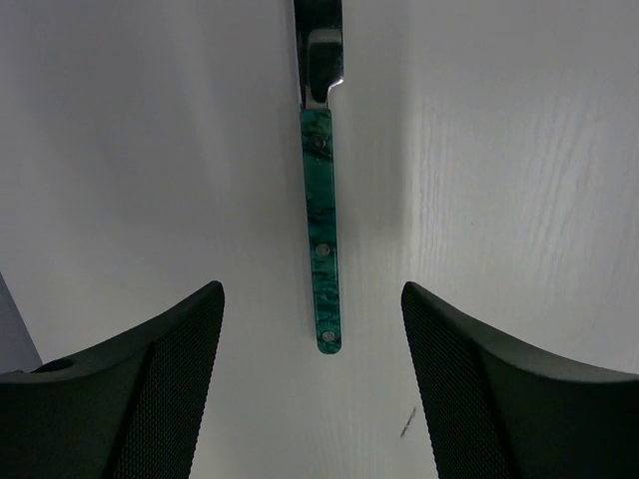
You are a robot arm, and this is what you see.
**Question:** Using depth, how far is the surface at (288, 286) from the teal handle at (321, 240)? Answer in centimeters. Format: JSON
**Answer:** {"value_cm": 3.2}

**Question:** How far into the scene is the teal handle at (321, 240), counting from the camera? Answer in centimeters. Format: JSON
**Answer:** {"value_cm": 17.0}

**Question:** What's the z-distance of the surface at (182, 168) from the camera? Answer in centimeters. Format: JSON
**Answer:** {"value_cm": 16.5}

